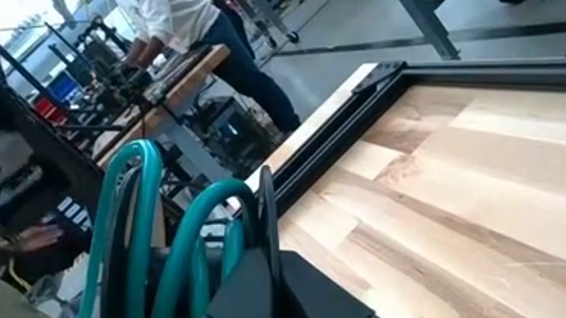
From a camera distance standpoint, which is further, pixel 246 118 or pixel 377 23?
pixel 377 23

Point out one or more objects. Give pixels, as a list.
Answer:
- teal cord [232,248]

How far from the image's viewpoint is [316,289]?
0.265 feet

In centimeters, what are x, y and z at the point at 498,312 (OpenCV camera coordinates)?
(13.5, 9.8, 32.1)

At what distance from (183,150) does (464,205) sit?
1944 mm

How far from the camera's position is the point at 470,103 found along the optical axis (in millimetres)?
531

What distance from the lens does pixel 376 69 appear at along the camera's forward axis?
715mm

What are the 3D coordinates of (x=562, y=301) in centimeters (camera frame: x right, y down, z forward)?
(16.2, 8.4, 30.0)

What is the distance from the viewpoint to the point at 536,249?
1.113 feet

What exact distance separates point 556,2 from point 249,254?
8.029 ft

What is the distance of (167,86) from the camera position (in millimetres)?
2238

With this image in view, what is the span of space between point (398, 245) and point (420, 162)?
108 mm

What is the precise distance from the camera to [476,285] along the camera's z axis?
0.348 meters

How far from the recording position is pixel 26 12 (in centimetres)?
428.2

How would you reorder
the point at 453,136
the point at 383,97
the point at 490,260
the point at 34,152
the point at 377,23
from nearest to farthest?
the point at 34,152 → the point at 490,260 → the point at 453,136 → the point at 383,97 → the point at 377,23

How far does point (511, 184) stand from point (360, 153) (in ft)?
0.747

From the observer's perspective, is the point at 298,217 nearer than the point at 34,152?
No

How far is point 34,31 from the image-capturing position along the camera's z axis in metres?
4.260
